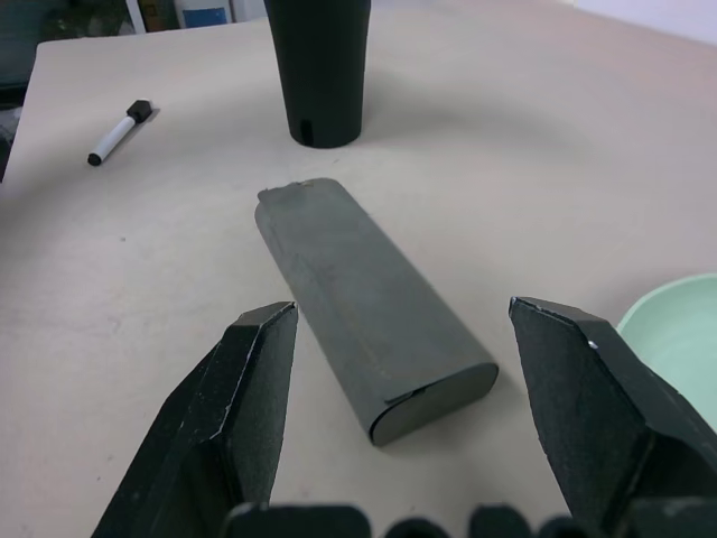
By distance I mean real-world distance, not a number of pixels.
### How long would a straight line from pixel (301, 285) to pixel (253, 387) be?
5.4 in

### Need depth of pixel (207, 247) from the camera.
10.3 in

### Please tell me whether pixel (251, 280) or pixel (301, 285) is farther from the camera.
pixel (251, 280)

### how far is it pixel (134, 325) to pixel (33, 331)
1.9 in

